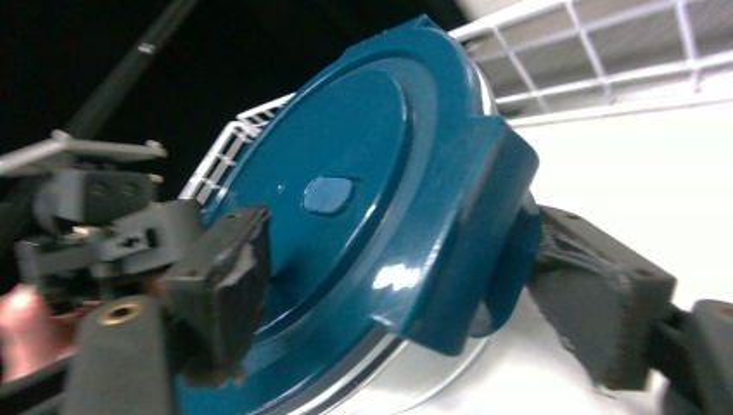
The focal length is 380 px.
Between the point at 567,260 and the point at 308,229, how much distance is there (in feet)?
0.30

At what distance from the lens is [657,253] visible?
0.880 feet

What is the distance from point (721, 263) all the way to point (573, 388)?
12.5 centimetres

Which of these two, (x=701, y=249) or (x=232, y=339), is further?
(x=701, y=249)

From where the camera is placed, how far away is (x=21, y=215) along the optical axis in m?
0.20

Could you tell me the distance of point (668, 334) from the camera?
0.07 meters

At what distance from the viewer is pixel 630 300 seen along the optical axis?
2.60 inches

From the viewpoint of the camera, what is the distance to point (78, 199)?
0.20m

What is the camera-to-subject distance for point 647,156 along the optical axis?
0.31 m

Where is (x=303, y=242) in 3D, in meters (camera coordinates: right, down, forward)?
(-0.023, 0.013, 0.140)

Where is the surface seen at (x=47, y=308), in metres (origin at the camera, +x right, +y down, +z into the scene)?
(-0.150, 0.048, 0.175)

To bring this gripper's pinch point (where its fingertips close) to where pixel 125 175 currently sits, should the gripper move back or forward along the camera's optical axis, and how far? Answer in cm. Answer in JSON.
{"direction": "forward", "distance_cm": 11.4}

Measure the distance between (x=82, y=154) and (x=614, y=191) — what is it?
0.38m

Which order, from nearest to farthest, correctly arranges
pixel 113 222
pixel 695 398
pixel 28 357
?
pixel 695 398 → pixel 28 357 → pixel 113 222

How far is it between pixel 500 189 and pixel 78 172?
0.22 m

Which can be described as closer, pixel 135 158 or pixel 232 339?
pixel 232 339

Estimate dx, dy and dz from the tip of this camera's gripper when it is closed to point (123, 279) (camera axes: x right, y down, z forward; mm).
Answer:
(-124, 28, 65)

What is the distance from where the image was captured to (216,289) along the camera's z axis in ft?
0.22

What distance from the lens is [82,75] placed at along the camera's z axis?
0.70m

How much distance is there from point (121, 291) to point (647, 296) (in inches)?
8.09

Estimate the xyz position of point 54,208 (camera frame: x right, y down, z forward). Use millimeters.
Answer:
(-167, 1, 200)

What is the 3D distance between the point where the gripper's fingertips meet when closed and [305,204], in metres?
0.06

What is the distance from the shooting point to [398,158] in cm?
12.5

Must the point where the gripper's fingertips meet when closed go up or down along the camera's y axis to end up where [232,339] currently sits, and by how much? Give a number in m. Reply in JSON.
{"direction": "down", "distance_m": 0.020}

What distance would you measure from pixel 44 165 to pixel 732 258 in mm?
412

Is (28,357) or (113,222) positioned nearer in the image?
(28,357)

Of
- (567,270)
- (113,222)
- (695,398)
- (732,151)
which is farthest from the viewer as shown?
(732,151)
